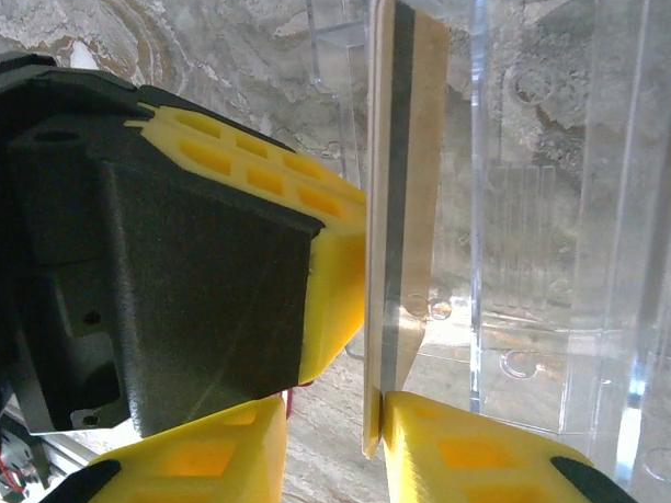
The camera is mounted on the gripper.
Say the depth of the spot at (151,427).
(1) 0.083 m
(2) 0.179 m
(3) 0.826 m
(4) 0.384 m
1
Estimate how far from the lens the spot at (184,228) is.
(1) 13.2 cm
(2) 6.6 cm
2
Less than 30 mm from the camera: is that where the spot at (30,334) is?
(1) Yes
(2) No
2
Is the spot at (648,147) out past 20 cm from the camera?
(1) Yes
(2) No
2
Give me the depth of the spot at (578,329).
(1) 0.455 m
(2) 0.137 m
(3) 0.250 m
2
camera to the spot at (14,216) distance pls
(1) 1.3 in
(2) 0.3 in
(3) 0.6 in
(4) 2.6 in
4
